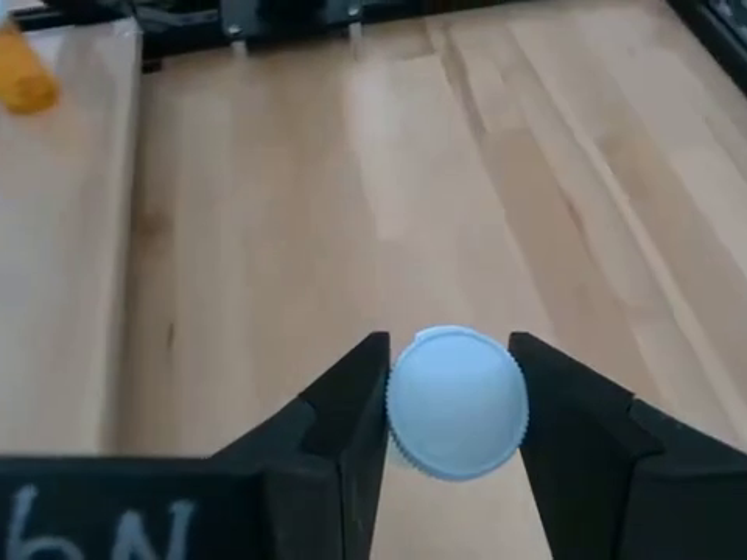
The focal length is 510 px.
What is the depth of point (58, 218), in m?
0.318
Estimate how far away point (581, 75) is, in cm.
44.7
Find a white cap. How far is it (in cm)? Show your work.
Position in the image: (458, 399)
Opposite edges: (391, 372), (522, 437)
Size in pixels = sqrt((522 - 391)^2 + (437 - 372)^2) = 146 px
Real size ≈ 2.6 cm
Depth = focal length * real size / size in pixels = 510 * 2.6 / 146 = 9.1 cm
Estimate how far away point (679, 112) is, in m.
0.421
